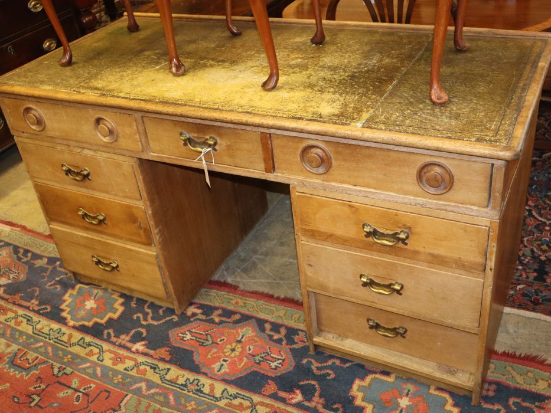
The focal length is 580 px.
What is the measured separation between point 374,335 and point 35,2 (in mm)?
2593

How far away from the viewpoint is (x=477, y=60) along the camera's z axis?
1.63 meters

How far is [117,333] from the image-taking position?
7.15 feet

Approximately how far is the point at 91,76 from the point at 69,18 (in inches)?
69.9

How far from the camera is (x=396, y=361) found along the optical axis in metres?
1.82

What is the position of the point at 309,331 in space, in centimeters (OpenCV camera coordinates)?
(11, 42, 193)

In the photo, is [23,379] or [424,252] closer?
[424,252]

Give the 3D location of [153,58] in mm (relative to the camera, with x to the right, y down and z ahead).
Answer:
(-414, -505, 1960)

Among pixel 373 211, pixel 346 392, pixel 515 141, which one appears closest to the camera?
pixel 515 141

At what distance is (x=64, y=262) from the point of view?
238 centimetres

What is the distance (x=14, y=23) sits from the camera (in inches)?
121

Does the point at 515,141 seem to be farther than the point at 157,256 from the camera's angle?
No

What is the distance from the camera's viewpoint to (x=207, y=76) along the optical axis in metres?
1.77

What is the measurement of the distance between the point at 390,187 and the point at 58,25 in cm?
126

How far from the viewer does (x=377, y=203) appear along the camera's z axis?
4.88 feet

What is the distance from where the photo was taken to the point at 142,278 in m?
2.19

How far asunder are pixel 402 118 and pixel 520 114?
27cm

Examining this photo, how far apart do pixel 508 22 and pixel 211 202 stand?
145cm

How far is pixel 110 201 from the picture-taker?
2004 millimetres

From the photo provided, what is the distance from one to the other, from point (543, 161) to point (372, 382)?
1631mm

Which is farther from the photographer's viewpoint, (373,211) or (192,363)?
(192,363)

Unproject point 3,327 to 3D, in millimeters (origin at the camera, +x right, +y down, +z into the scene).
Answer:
(-1067, 473, 2257)

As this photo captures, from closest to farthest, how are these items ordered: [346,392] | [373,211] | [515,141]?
[515,141]
[373,211]
[346,392]
